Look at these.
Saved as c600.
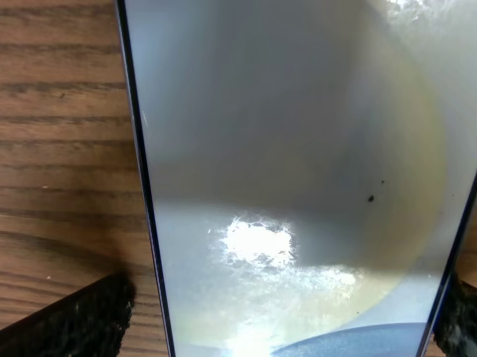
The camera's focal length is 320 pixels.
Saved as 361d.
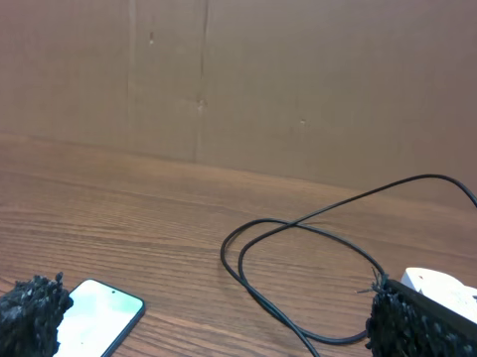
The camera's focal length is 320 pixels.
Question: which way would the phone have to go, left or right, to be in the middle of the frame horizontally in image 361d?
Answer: right

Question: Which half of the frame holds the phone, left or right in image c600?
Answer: right

